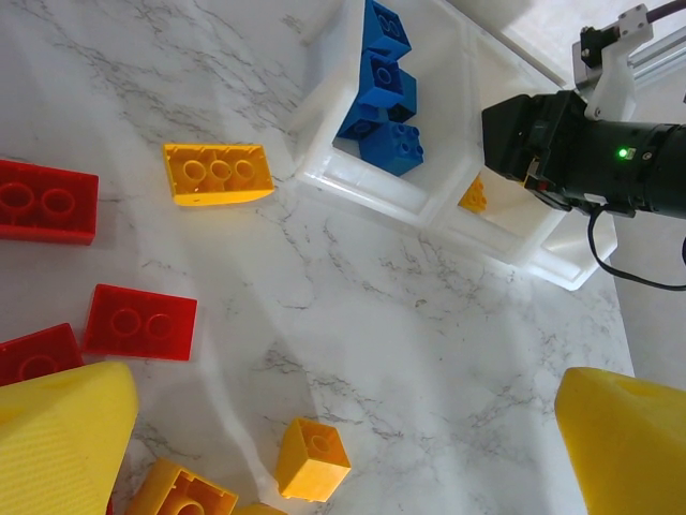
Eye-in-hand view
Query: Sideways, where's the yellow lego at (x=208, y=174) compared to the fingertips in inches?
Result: left: 3.3
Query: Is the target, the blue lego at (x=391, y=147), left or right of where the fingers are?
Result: right
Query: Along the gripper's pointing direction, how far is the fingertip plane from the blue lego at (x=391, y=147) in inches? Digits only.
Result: 10.1
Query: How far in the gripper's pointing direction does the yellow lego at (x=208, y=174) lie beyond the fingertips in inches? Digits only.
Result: 6.7
